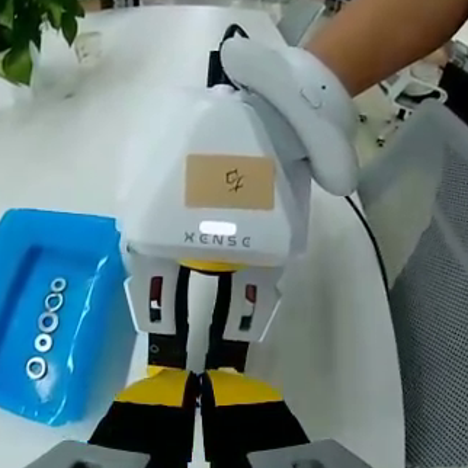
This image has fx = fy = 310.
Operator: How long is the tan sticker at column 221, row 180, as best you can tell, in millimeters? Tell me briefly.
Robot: Judging from the image, the tan sticker at column 221, row 180 is about 25 mm long.
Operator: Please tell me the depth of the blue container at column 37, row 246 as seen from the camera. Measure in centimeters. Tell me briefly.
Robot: The z-distance from the camera to the blue container at column 37, row 246 is 27.9 cm.
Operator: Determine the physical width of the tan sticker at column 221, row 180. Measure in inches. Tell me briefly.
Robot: The width across the tan sticker at column 221, row 180 works out to 0.6 in.
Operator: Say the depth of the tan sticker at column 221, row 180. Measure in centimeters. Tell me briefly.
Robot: Along the camera's viewing axis, the tan sticker at column 221, row 180 is 8.6 cm out.
